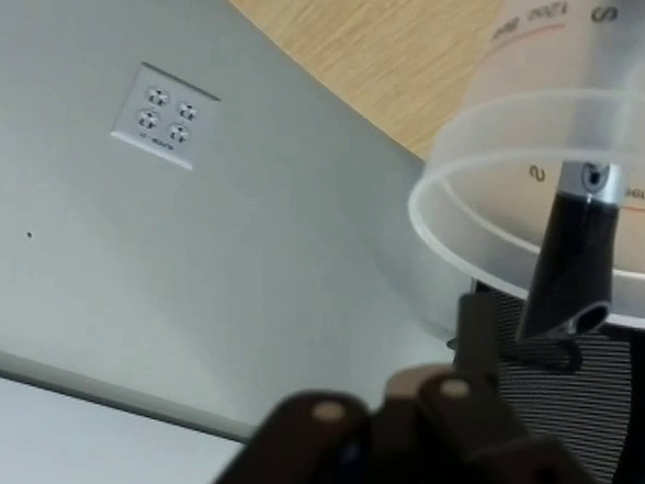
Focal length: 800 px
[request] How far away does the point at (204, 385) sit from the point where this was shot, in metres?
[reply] about 1.218 metres
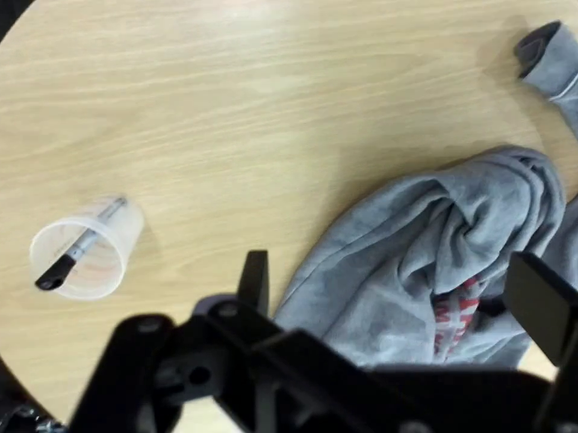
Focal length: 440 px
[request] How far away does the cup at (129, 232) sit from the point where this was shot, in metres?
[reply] about 0.492 metres
